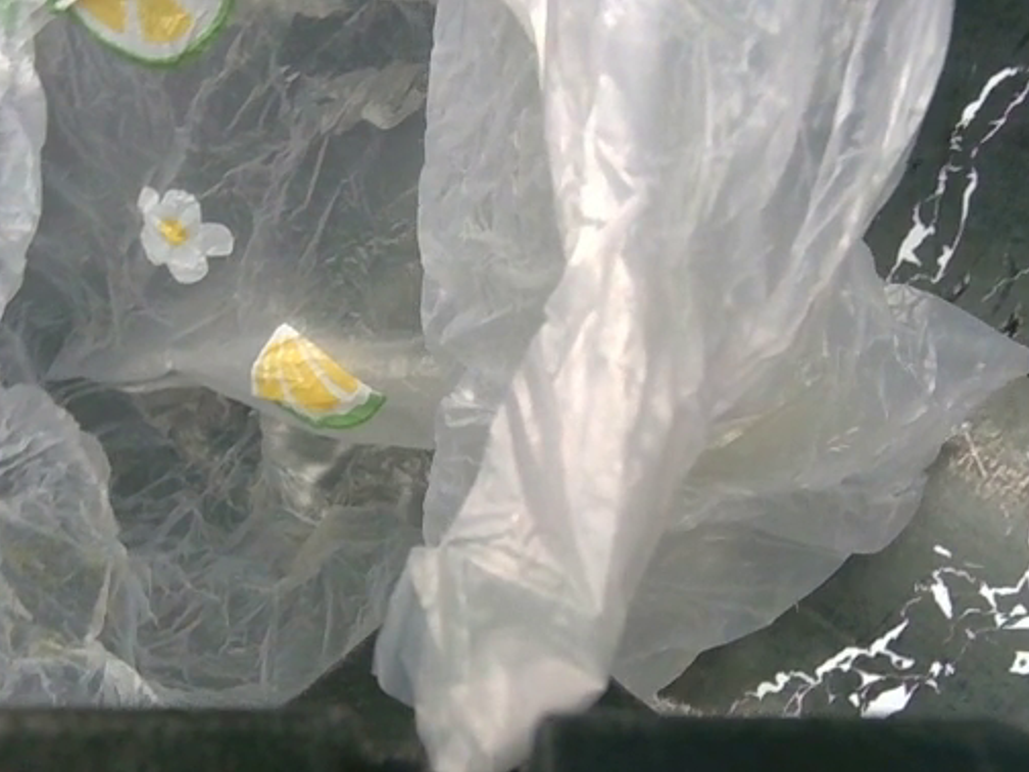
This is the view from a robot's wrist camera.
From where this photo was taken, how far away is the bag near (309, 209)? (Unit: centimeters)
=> 32.1 centimeters.
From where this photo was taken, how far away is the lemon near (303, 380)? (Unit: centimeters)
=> 33.4 centimeters.
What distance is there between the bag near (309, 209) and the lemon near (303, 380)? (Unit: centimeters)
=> 6.3 centimeters.
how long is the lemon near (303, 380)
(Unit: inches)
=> 1.8 inches.
